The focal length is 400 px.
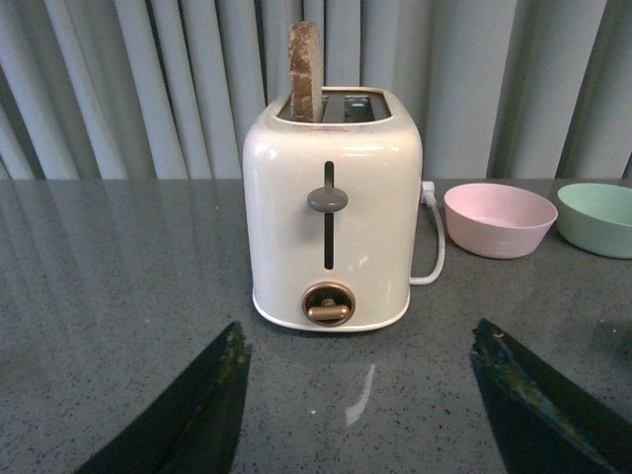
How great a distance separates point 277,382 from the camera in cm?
27.9

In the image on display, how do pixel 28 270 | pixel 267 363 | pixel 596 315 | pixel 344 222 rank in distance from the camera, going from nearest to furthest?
pixel 344 222
pixel 267 363
pixel 596 315
pixel 28 270

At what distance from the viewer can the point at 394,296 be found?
297mm

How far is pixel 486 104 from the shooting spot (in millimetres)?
571

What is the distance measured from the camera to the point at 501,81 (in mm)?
558

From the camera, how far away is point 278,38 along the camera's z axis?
1.745 ft

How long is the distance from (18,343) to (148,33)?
0.421 meters

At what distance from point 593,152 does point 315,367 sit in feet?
1.949

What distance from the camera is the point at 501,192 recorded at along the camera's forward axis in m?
0.479

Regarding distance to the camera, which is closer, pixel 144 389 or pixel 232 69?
pixel 144 389

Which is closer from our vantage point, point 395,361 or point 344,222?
point 344,222

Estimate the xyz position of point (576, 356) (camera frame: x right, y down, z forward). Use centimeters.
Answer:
(19.9, 8.7, 29.8)

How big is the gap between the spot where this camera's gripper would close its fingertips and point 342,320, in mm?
185

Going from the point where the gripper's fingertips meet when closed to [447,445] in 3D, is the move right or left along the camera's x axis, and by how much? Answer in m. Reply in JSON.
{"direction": "right", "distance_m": 0.071}

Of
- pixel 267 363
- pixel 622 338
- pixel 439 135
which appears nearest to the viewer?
pixel 267 363

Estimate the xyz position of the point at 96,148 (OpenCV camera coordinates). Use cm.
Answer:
(-34.5, -14.8, 61.5)

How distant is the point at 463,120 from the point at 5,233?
25.02 inches

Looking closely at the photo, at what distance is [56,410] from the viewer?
261 millimetres

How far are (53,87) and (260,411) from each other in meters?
0.590

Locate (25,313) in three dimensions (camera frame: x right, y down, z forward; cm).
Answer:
(-25.9, 6.3, 34.8)

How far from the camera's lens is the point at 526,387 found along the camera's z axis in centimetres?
7.6

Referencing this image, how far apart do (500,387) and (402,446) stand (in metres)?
0.178

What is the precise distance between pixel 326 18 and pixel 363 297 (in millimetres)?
411

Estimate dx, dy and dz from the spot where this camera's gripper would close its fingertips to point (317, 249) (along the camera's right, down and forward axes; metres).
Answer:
(-0.008, -0.017, 0.167)

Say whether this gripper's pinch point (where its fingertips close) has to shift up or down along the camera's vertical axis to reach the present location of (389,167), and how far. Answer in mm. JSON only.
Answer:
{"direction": "up", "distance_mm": 69}

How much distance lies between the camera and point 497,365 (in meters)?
0.085

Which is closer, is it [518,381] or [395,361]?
[518,381]
